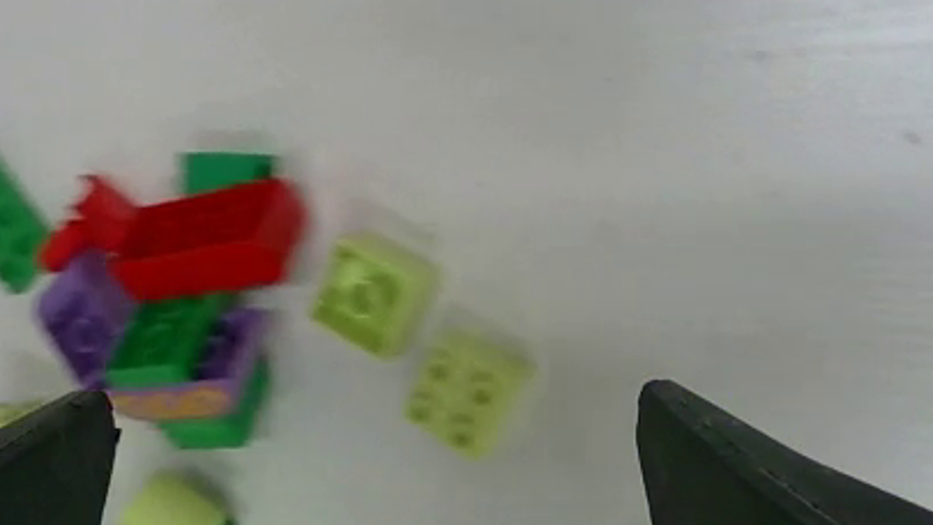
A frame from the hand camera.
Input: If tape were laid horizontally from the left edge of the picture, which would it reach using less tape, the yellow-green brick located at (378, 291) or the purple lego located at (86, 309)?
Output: the purple lego
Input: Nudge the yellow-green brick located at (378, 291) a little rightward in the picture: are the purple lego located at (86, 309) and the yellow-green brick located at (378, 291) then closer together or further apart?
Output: further apart
